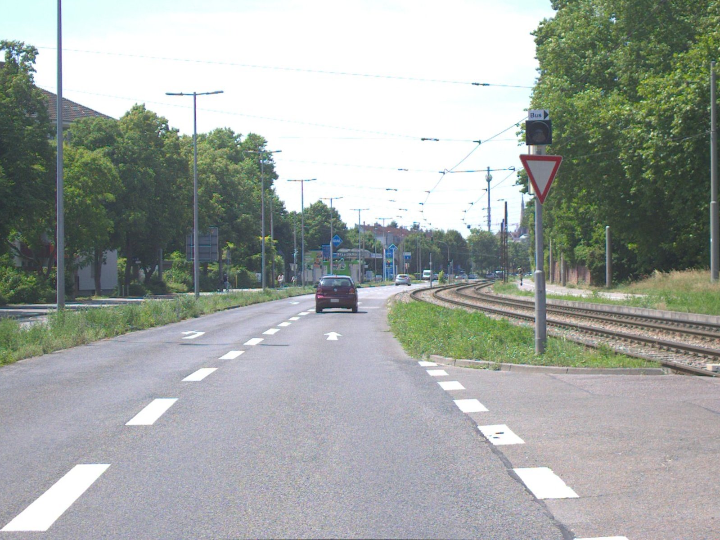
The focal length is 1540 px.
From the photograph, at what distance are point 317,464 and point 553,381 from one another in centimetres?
934

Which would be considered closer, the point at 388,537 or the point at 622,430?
the point at 388,537

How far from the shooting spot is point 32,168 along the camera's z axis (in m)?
75.7

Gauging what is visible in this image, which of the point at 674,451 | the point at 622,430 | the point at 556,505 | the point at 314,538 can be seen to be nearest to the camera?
the point at 314,538

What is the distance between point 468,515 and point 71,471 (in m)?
3.68

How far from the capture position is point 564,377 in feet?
69.3

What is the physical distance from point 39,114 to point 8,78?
3099 mm

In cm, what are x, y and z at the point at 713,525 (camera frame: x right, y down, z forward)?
(201, 144, 878)

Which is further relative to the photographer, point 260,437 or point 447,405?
point 447,405

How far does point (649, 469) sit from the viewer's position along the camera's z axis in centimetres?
1123

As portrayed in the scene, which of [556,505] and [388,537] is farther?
[556,505]

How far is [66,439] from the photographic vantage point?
14134 millimetres

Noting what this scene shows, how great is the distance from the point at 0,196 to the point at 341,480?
59206 mm

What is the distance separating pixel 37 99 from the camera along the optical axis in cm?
7708

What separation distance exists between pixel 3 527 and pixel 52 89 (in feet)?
233

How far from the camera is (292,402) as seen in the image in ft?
59.2

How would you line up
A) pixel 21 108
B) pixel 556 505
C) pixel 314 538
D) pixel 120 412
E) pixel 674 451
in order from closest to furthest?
pixel 314 538 → pixel 556 505 → pixel 674 451 → pixel 120 412 → pixel 21 108

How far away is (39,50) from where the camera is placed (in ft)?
257

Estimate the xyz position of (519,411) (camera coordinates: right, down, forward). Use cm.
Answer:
(168, 148, 1628)

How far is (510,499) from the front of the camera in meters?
10.1

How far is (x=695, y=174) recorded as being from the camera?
78.1 meters

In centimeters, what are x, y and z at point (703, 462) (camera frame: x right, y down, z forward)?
(251, 141, 1134)

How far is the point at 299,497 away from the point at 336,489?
456 mm
